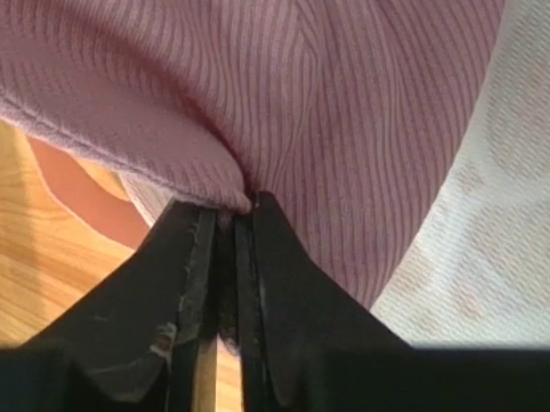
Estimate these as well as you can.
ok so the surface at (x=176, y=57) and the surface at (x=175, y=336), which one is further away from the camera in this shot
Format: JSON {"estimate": "surface at (x=176, y=57)"}
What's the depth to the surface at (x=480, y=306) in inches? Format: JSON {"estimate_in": 7.6}
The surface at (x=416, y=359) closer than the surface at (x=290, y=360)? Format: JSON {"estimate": true}
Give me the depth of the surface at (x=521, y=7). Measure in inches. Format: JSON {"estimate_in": 6.4}
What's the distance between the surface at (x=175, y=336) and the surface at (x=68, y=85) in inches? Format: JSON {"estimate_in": 2.2}
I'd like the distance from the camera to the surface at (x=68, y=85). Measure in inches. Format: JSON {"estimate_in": 4.9}
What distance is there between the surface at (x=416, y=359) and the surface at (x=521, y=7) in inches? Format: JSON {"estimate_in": 5.5}
